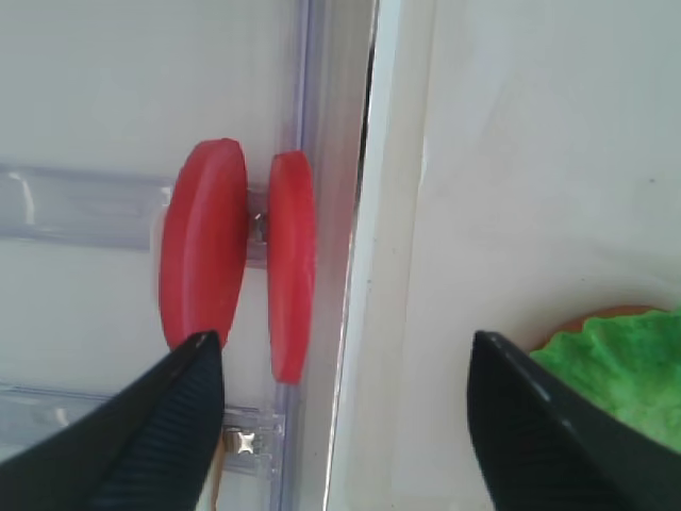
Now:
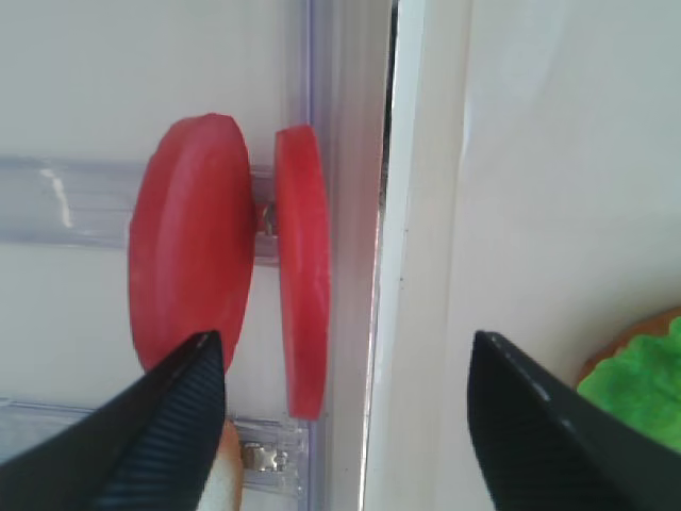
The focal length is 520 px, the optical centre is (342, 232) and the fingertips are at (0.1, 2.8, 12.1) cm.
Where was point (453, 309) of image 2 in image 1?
[412, 307]
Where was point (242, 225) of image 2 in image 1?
[238, 232]
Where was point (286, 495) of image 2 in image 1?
[261, 477]
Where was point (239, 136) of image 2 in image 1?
[242, 158]
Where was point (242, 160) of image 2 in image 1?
[242, 177]
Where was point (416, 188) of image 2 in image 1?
[384, 204]
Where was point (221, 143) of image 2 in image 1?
[230, 162]
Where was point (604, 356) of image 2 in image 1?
[535, 348]
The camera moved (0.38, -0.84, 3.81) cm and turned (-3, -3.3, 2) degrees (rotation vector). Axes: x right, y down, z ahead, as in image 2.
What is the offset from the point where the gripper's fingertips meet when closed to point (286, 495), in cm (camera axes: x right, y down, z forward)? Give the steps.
In image 1: (261, 477)
Lens distortion: small
With the camera's turn undone = (261, 477) rotated by (3, 3.3, -2) degrees = (301, 445)
Shift in y = 445 - 495 = -50 px
Pixels from centre = 445 - 232 = 213 px
Depth = (focal length * move down - pixels from centre * move ahead) / shift = (520 * (-0.84) - 213 * 3.81) / (-50) = (-436.8 - 811.53) / (-50) = -1248.33 / (-50) = 25.0 cm
Right of the camera: about -2.6 cm
Down from the camera: about 12.5 cm
Offset = (right, down, depth) - fingertips = (-2.6, 12.5, 25.0) - (0.1, 2.8, 12.1) = (-2.7, 9.7, 12.9) cm
Would the fingertips close on that exact spot? no
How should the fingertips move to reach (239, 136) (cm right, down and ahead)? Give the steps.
In image 1: (242, 158)
Lens distortion: small
With the camera's turn undone = (242, 158) rotated by (3, 3.3, -2) degrees = (269, 134)
Shift in x = 269 - 239 = 30 px
Pixels from centre = 269 - 342 = -73 px
Depth = (focal length * move right - pixels from centre * move ahead) / shift = (520 * 0.38 - (-73) * 3.81) / 30 = (197.6 - (-278.13)) / 30 = 475.73 / 30 = 15.9 cm
Right of the camera = (x - centre x) * depth / focal length = (239 - 342) * 15.9 / 520 = -3.1 cm
Down from the camera = (y - centre y) * depth / focal length = (136 - 232) * 15.9 / 520 = -2.9 cm
Offset = (right, down, depth) - fingertips = (-3.1, -2.9, 15.9) - (0.1, 2.8, 12.1) = (-3.2, -5.7, 3.8) cm
Would the fingertips close on that exact spot? no
